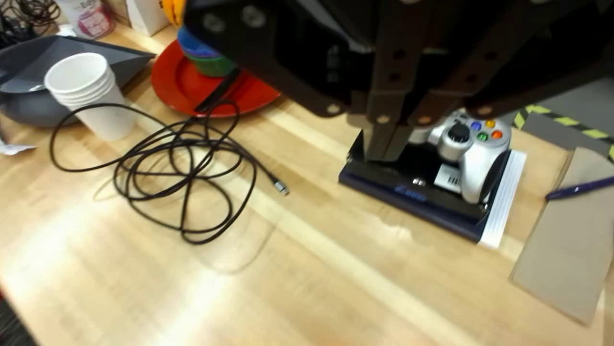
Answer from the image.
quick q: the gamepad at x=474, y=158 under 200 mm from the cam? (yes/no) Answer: No
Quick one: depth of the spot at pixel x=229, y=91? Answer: 511 mm
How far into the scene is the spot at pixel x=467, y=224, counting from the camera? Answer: 364 mm
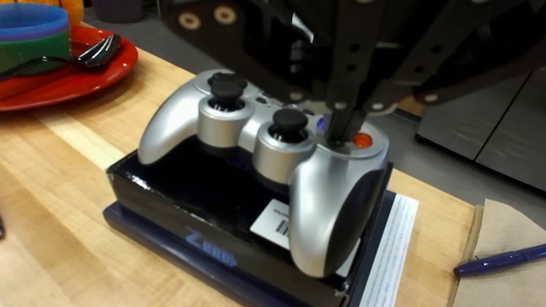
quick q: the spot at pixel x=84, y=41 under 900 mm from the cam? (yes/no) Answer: Yes
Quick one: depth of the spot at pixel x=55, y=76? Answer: 386 mm
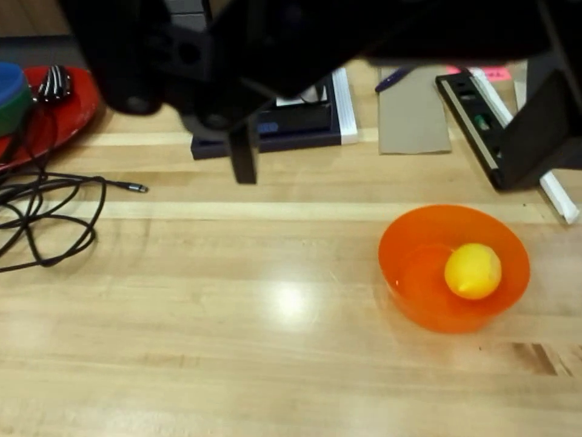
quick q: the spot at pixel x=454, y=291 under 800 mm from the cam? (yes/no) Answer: Yes
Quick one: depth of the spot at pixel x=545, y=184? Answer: 402 mm
